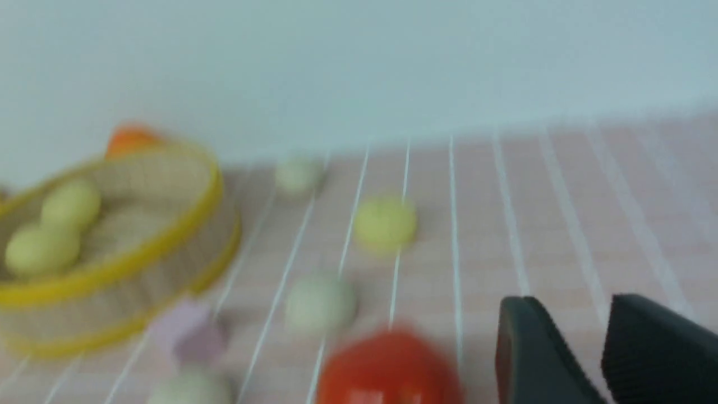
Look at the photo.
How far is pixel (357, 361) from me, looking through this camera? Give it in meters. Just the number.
0.271
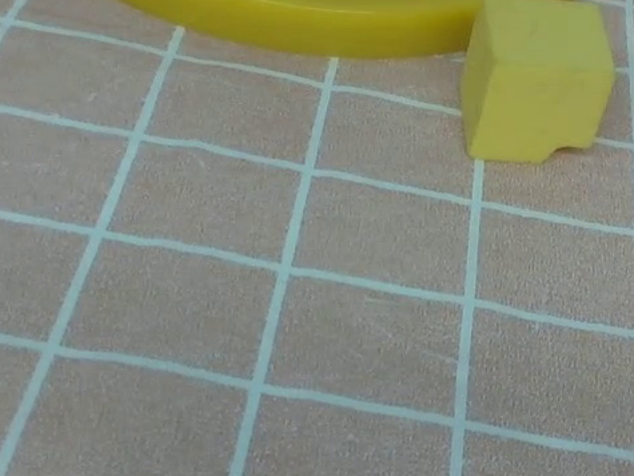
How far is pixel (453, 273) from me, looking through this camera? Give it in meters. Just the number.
0.313
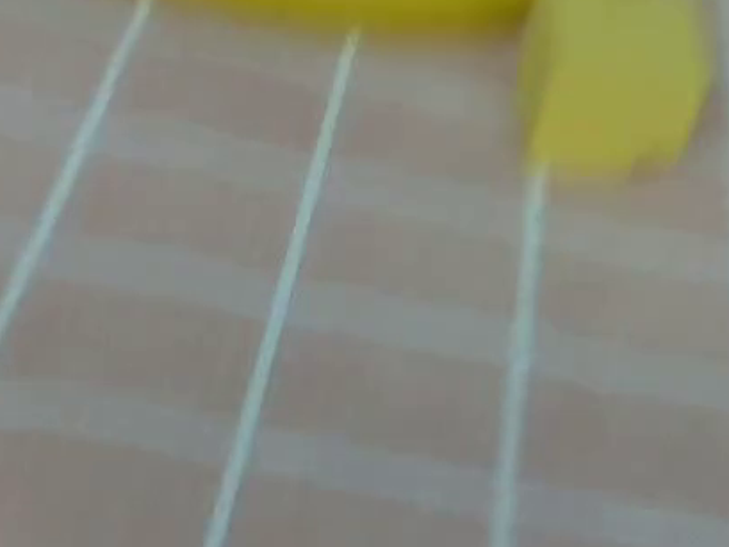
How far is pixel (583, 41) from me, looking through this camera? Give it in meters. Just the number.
0.342
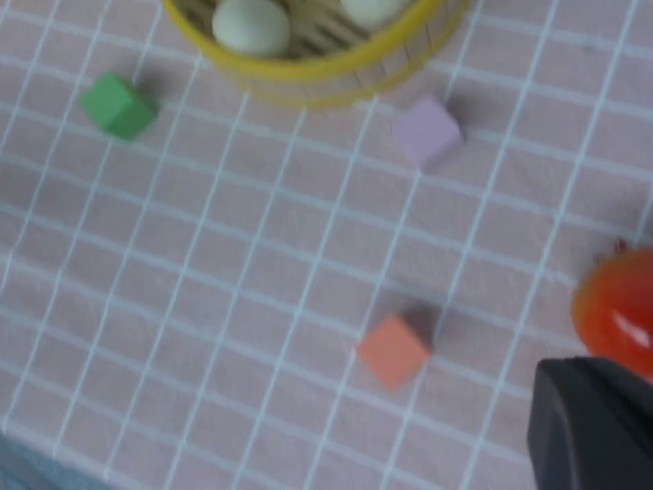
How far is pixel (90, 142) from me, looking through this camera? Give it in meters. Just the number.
0.528
